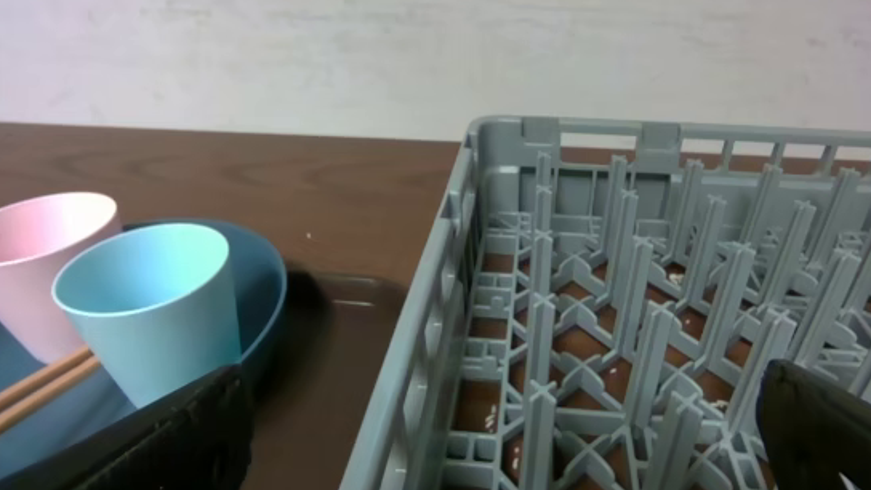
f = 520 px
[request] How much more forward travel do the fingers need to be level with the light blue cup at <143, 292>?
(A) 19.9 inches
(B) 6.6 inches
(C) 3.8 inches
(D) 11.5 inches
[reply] B
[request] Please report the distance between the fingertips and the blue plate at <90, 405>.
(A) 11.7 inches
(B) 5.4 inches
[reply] A
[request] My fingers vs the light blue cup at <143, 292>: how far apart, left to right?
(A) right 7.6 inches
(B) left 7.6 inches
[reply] B
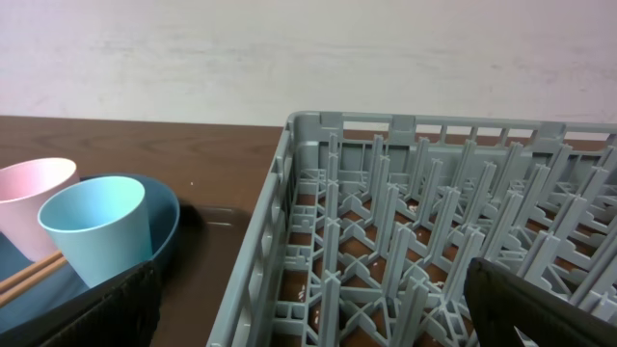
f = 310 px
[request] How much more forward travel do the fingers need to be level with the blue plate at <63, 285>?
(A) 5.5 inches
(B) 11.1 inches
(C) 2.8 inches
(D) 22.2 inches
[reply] A
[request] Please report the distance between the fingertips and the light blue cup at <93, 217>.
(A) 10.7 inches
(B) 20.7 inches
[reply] A
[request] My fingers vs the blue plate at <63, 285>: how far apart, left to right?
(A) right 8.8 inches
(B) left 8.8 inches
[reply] B
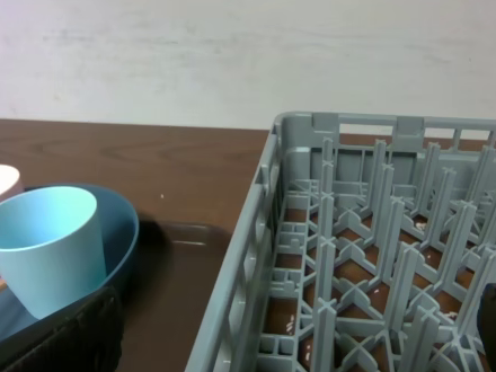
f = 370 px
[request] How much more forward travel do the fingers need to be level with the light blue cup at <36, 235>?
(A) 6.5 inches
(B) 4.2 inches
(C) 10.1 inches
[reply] A
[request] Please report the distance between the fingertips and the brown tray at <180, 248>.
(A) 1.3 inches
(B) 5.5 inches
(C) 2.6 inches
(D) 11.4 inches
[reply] D
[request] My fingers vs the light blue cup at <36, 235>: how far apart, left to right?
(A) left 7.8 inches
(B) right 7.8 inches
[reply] A
